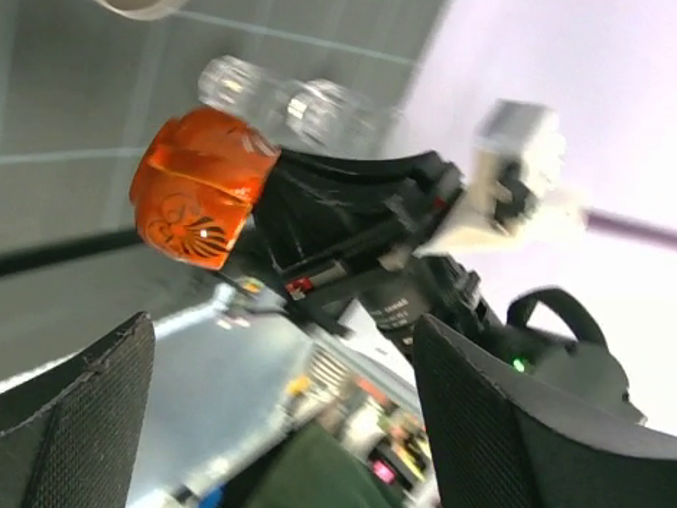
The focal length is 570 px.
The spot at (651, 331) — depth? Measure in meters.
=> 0.756 meters
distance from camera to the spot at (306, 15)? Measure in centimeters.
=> 50.9 centimeters
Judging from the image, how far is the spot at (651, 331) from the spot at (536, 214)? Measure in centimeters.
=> 61.8 centimeters
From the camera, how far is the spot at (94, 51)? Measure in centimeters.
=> 35.2 centimeters
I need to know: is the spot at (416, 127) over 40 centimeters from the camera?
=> yes
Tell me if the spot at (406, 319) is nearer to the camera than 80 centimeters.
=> yes
